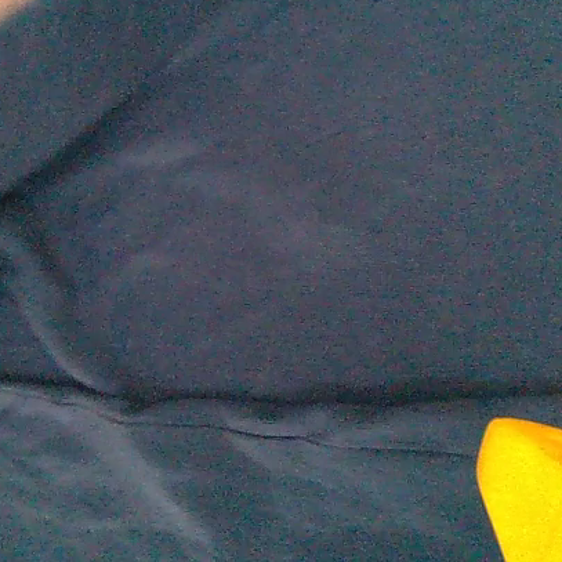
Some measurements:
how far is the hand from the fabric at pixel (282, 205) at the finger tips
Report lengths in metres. 0.111
